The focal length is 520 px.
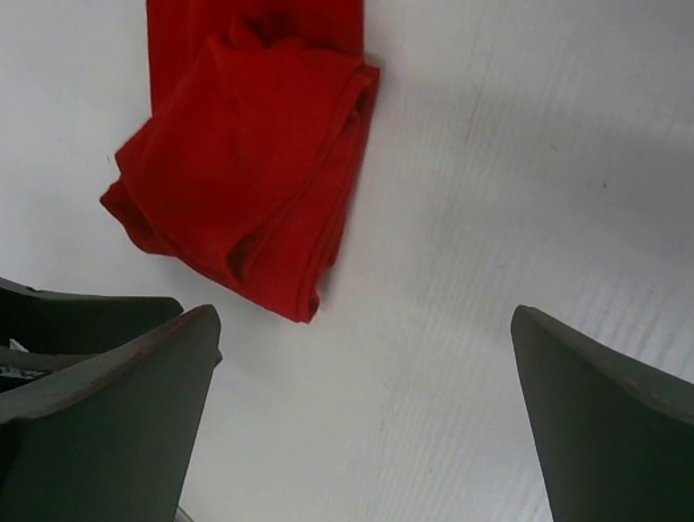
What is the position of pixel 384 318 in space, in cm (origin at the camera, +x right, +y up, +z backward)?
(2.0, -3.0, -27.3)

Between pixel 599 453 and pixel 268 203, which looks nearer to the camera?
pixel 599 453

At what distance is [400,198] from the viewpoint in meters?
0.254

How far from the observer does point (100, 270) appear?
46.9 cm

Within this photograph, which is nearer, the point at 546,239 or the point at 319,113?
the point at 546,239

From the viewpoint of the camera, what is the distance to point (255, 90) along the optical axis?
0.798 feet

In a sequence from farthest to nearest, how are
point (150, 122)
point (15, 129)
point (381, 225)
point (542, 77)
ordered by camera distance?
point (15, 129), point (150, 122), point (381, 225), point (542, 77)

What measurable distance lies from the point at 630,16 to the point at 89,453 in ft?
0.683

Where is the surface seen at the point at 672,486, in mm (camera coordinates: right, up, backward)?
(46, -32, -71)

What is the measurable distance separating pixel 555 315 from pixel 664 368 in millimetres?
44

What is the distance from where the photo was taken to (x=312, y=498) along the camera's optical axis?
33.8cm

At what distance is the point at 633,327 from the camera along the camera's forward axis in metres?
0.196

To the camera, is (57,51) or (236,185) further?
(57,51)

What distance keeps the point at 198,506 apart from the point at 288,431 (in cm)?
15.9

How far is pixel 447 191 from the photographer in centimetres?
23.7

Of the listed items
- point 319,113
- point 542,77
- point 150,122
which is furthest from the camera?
point 150,122

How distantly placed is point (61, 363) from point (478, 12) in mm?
234

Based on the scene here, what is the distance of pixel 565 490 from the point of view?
4.34 inches

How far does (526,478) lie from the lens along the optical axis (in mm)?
237

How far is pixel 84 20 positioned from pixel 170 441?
16.16 inches

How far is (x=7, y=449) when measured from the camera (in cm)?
6.6

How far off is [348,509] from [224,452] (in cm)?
12.0

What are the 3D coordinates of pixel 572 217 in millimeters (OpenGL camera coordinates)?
(90, 18, -204)
